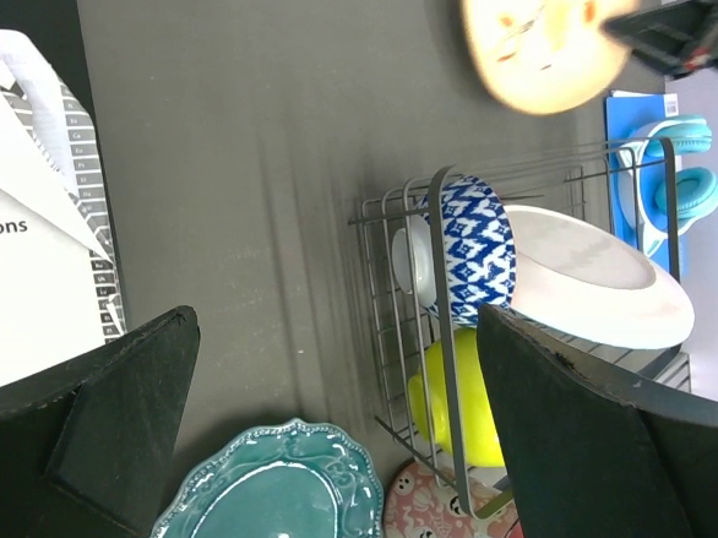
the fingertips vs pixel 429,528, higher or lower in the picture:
higher
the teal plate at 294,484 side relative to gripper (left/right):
left
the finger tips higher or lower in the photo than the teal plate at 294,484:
higher
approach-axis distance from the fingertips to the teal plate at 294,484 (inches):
0.7
